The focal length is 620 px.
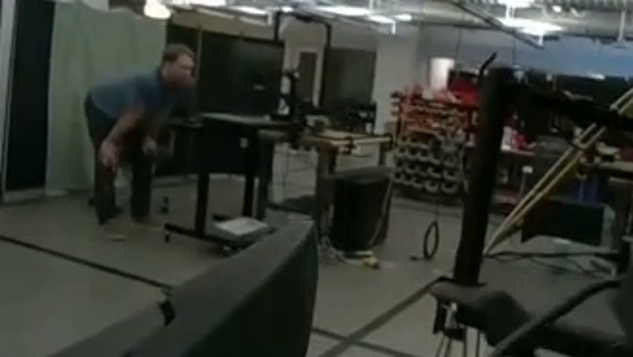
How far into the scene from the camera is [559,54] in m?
5.17

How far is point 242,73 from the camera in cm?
505.1

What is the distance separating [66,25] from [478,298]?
5.21 meters

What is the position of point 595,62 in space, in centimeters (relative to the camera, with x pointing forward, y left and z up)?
(504.9, -243.1, 100.9)

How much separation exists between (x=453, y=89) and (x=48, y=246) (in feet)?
11.04

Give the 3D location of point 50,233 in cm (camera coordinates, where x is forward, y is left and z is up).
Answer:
(473.8, 180.2, -36.8)

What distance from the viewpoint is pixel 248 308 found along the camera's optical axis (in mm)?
78

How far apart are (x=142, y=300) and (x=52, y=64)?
2656 mm

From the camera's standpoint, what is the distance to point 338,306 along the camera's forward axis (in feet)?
11.99

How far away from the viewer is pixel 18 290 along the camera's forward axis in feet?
12.10

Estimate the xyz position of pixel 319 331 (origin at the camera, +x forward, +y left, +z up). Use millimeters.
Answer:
(3324, -33, -787)

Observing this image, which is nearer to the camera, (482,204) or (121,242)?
(482,204)

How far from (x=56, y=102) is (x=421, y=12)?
3136 mm

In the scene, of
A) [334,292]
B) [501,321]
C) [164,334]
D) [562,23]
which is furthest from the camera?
[562,23]

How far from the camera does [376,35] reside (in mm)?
5635

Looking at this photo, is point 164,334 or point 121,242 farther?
point 121,242

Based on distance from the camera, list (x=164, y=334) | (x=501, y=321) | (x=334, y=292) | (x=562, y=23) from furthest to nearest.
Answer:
(x=562, y=23), (x=334, y=292), (x=501, y=321), (x=164, y=334)

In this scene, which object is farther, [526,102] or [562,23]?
[562,23]

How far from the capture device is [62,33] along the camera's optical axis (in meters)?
5.46

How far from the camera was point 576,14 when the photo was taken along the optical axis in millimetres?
5019

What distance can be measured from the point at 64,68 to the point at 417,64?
2.96 meters

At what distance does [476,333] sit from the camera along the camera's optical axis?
112.8cm

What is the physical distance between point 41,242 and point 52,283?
794mm
